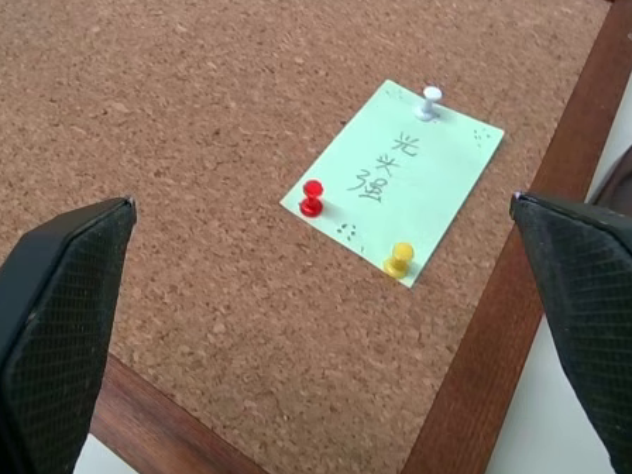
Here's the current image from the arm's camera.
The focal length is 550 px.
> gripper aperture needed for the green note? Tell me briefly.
Maybe 5.0 centimetres.
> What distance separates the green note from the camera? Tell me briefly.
That's 19.5 centimetres.
